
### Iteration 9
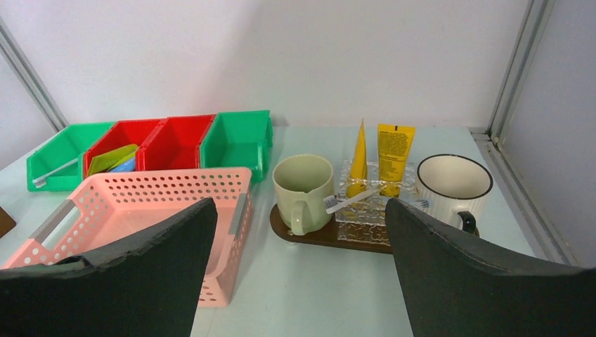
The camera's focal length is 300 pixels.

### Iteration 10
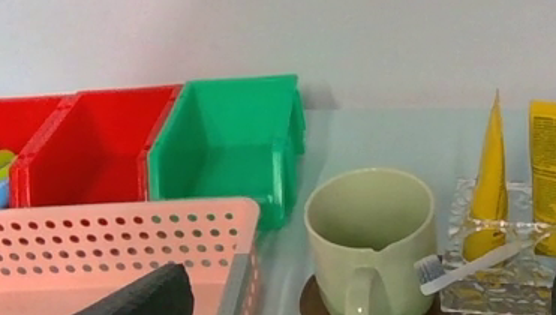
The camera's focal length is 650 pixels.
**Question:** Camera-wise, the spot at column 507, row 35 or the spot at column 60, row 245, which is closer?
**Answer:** The spot at column 60, row 245

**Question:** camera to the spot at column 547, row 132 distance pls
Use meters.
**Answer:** Around 0.377 meters

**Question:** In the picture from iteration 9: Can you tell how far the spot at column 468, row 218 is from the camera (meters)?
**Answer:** Around 0.335 meters

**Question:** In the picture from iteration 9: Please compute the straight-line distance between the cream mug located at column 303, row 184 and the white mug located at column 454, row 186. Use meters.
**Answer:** Around 0.217 meters

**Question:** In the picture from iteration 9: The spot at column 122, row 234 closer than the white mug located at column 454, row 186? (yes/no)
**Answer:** No

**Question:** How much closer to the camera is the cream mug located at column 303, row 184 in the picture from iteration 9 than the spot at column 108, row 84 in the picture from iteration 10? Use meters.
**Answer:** 0.399 meters

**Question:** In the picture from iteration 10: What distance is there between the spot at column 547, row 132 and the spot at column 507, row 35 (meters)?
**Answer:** Around 0.354 meters

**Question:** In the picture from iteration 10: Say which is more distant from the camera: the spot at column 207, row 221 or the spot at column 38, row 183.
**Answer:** The spot at column 38, row 183

